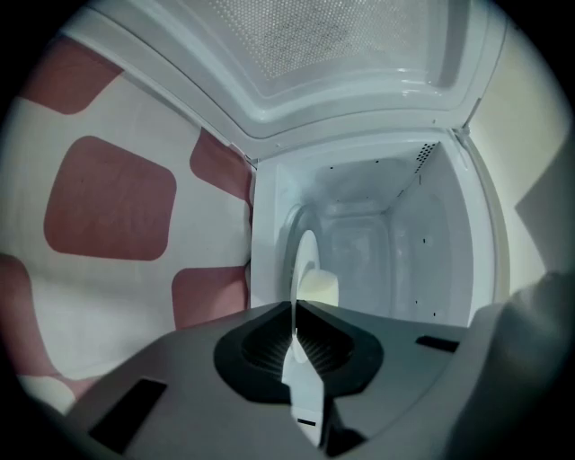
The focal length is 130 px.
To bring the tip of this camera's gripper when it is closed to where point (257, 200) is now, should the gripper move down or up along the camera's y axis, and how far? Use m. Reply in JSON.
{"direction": "up", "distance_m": 0.089}

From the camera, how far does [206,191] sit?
0.358 ft

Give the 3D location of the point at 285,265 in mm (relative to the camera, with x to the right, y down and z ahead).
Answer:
(-5, 34, 140)

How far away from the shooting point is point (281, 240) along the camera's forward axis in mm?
137

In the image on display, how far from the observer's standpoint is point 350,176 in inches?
7.55

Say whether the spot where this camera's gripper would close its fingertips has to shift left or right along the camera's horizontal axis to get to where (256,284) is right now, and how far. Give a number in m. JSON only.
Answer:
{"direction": "left", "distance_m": 0.041}

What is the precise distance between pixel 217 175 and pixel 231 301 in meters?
0.127

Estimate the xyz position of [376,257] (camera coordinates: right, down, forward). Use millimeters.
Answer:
(222, 62, 309)

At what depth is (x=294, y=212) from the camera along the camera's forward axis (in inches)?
6.53

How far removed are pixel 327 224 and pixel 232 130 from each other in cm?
31.3

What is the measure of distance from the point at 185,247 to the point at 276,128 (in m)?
0.126

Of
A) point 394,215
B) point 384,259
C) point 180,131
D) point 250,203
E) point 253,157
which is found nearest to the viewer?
point 180,131

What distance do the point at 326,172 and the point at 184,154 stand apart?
0.552 ft

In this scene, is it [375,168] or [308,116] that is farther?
[375,168]

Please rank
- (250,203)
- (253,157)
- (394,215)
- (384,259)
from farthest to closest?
(384,259), (394,215), (250,203), (253,157)

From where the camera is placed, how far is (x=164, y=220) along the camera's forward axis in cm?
7.6

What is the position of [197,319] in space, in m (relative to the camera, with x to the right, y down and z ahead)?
(-0.076, 0.071, 0.087)

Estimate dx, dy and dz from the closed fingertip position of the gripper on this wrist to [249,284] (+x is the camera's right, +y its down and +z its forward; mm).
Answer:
(-55, 6, 39)

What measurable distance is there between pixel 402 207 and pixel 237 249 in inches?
11.27

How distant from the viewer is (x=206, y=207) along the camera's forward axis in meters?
0.109

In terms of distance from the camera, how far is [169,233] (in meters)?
0.079

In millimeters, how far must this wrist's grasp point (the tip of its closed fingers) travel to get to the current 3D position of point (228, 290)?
69

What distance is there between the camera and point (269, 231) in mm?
133

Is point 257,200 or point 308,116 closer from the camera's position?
point 308,116

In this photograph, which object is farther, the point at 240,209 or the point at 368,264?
the point at 368,264

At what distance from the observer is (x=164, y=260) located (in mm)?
74

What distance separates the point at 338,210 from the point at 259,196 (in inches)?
9.46
